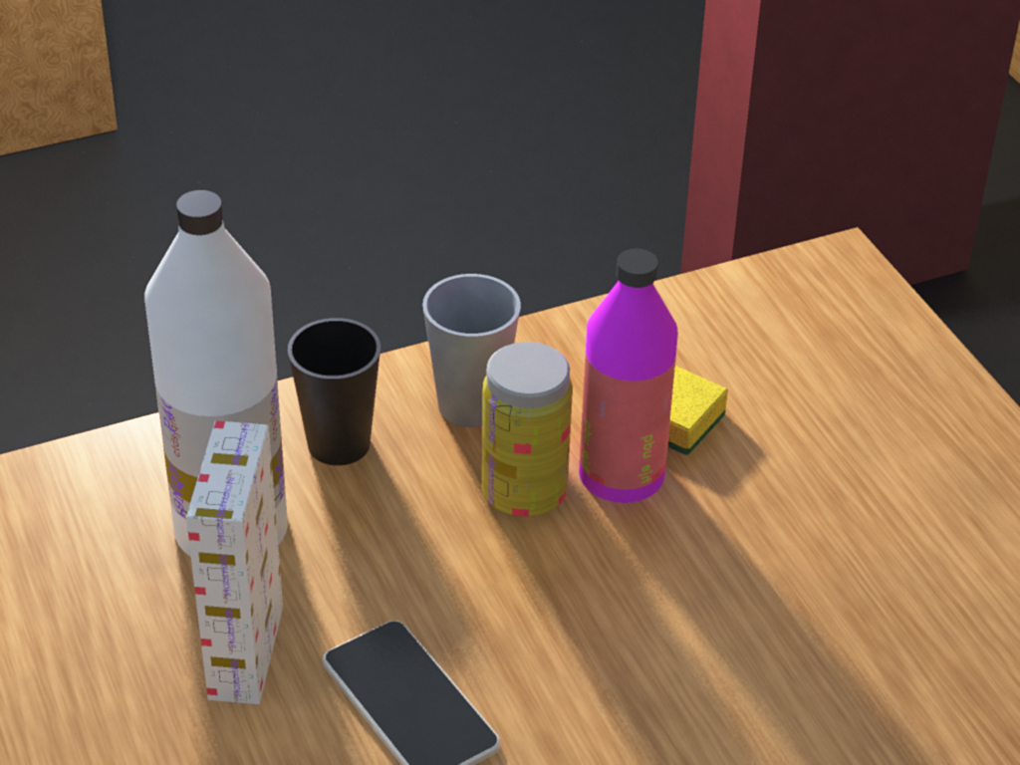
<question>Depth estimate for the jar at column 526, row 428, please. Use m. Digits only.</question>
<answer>1.58</answer>
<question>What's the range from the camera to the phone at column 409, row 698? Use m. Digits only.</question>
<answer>1.50</answer>
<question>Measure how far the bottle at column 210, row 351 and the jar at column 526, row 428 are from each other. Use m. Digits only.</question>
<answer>0.26</answer>
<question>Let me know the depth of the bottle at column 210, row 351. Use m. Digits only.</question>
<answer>1.46</answer>
